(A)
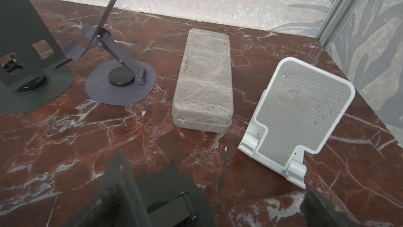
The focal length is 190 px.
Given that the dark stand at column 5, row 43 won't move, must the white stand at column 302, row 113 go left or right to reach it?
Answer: left
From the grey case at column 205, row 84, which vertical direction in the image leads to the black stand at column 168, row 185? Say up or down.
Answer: down
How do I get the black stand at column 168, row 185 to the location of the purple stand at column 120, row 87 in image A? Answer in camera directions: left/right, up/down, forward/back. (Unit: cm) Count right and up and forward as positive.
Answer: -7.4, +8.5, +6.6
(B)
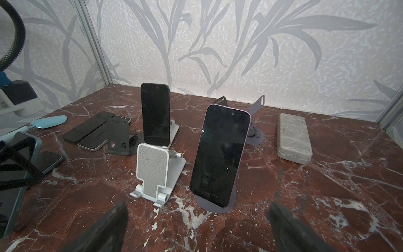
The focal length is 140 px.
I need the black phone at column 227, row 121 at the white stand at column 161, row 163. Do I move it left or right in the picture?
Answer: left
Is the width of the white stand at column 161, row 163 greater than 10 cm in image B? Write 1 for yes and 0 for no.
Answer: 0
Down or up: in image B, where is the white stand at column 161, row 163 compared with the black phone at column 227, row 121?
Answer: down
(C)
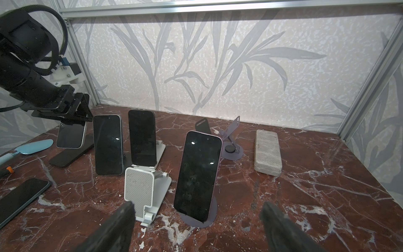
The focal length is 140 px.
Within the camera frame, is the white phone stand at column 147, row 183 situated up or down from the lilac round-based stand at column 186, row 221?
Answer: up
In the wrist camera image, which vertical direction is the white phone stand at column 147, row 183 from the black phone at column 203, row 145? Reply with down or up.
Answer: down
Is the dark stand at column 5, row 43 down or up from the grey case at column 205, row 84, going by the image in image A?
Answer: up
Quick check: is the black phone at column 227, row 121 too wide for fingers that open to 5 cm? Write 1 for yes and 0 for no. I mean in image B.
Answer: 1
